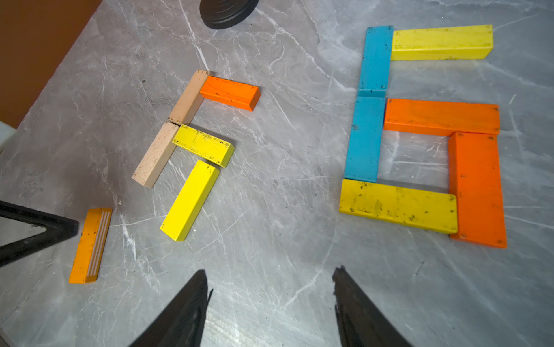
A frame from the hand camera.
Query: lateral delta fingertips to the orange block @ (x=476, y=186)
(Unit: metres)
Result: 0.170 m to the right, approximately.
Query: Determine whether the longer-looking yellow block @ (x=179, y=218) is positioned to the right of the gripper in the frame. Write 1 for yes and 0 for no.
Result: 0
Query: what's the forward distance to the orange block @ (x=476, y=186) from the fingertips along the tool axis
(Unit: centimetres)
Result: Roughly 7.8 cm.
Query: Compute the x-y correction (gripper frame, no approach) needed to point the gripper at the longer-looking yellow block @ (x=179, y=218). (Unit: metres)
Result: Move the gripper 0.110 m to the left and 0.064 m down.
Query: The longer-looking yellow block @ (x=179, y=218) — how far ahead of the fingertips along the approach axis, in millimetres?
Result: About 119 mm, forward only.
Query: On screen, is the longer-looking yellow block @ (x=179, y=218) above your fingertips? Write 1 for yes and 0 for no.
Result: 1.
